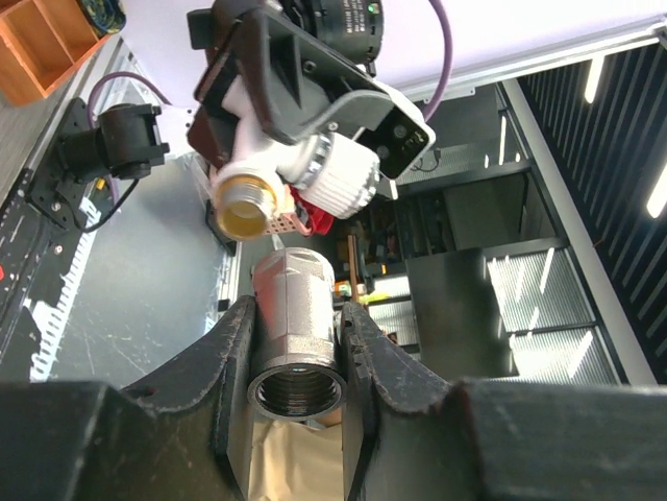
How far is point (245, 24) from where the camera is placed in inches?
8.38

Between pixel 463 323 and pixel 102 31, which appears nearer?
pixel 102 31

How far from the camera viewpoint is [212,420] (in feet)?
0.214

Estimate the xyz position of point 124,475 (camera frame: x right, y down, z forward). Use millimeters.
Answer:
(-20, 21, 41)

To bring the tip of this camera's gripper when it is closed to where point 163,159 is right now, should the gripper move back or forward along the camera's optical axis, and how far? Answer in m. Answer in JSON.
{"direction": "forward", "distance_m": 0.407}

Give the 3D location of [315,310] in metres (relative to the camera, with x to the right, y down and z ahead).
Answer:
(-0.005, 0.017, 0.126)

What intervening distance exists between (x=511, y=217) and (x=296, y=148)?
178.26 inches

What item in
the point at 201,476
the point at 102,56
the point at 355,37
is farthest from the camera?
the point at 102,56

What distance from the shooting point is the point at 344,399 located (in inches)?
4.42

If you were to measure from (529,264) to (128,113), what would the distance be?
421.7 centimetres

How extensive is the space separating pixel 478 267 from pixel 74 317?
3.959 metres

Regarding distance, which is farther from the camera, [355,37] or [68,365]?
[68,365]

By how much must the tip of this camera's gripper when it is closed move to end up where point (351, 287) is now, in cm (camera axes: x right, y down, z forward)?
(14.0, 24.9, 312.7)

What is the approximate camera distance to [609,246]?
3.953m

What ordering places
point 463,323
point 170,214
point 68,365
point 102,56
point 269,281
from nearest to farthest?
point 269,281 < point 68,365 < point 102,56 < point 170,214 < point 463,323

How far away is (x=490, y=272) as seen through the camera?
13.949 ft

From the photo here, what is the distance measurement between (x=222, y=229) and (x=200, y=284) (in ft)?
2.554

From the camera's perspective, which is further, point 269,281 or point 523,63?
point 523,63

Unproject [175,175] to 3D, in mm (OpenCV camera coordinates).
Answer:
(-316, -149, 880)

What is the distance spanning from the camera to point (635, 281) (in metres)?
3.636

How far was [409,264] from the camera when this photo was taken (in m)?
4.311

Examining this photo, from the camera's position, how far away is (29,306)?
19.17 inches

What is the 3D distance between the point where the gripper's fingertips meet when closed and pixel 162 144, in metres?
0.476

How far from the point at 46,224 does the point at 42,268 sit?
0.185 feet

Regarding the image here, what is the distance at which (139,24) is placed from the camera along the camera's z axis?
753 mm

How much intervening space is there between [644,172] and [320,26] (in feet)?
12.302

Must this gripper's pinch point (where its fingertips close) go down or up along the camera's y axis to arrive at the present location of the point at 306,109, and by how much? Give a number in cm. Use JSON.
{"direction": "up", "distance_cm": 8.5}
